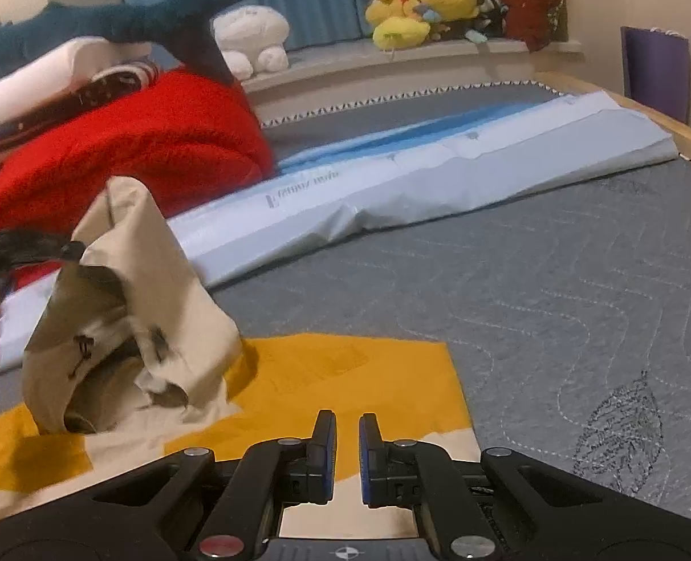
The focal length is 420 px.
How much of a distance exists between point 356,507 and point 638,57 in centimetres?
125.2

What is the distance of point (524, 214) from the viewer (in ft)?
1.77

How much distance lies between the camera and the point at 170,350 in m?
0.35

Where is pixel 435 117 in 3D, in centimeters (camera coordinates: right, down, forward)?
(20.0, -37.1, 90.4)

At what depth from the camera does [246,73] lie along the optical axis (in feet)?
3.51

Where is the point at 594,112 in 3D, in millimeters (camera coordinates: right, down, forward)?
(478, -340, 683)

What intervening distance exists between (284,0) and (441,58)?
83.2 cm

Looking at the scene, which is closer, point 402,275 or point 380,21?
point 402,275

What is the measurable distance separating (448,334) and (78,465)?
37.1 cm

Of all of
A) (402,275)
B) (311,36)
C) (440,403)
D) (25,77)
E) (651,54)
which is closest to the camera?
(440,403)

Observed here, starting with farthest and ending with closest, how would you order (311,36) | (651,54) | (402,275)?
(311,36) → (651,54) → (402,275)

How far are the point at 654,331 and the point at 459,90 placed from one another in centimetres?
96.4

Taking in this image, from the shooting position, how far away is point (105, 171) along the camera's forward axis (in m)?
0.59

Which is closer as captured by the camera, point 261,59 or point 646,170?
point 646,170

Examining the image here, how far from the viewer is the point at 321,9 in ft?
4.97

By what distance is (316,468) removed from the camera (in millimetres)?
90

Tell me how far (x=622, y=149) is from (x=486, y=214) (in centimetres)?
31.9

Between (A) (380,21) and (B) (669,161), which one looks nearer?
(B) (669,161)

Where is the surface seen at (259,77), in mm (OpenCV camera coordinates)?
(-236, -564, 1069)

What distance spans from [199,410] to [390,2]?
4.201 feet

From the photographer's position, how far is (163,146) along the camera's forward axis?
0.60 metres

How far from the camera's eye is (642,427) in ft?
0.87

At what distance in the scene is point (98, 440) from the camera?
1.042ft
